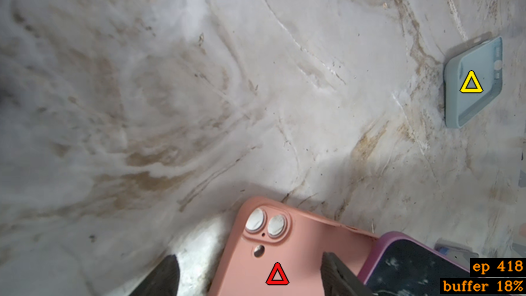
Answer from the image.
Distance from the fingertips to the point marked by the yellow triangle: 0.341 metres.
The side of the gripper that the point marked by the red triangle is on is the right.
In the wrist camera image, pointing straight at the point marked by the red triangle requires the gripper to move down.
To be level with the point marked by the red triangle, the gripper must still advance 0.025 metres.
